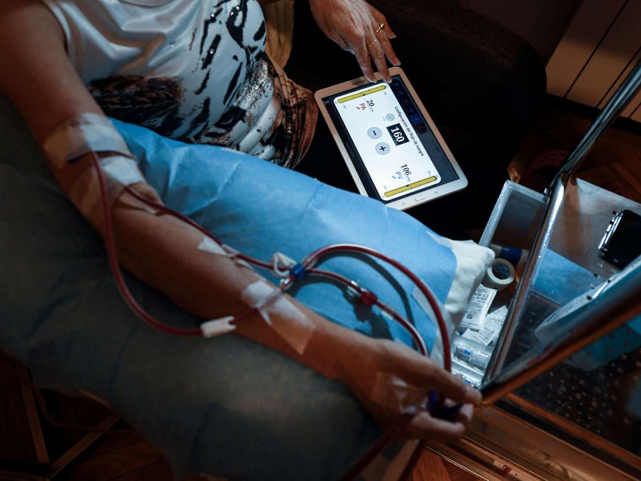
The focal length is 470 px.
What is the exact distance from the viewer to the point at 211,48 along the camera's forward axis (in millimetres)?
777

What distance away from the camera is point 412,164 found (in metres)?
0.99

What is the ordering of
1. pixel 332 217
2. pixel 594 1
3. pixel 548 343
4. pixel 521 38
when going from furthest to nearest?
pixel 594 1
pixel 521 38
pixel 332 217
pixel 548 343

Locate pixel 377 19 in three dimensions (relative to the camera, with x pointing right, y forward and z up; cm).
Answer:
(12, 101, 47)

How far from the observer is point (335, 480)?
588mm

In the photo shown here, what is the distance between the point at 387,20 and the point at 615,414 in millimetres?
852

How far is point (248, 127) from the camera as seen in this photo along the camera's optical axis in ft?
3.10

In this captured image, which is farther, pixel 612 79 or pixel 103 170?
pixel 612 79

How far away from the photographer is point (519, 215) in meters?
0.96

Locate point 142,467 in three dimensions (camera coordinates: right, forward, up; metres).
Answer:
(-0.42, 1.12, -0.54)

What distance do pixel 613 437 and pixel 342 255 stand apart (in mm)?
444

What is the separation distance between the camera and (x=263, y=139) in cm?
100

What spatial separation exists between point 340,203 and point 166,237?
0.90 ft

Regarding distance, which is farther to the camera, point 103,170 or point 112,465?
point 112,465

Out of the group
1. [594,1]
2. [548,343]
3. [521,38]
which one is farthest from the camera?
[594,1]

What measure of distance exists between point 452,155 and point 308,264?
530mm

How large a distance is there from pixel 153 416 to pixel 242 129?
559 mm

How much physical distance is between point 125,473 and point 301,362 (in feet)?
2.57

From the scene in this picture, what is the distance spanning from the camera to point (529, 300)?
0.76 m

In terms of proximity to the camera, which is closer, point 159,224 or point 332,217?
point 159,224

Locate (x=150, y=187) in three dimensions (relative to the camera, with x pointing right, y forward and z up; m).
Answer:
(-0.22, 0.61, 0.07)

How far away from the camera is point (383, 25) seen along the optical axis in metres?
1.01

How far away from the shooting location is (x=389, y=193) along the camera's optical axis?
96 cm
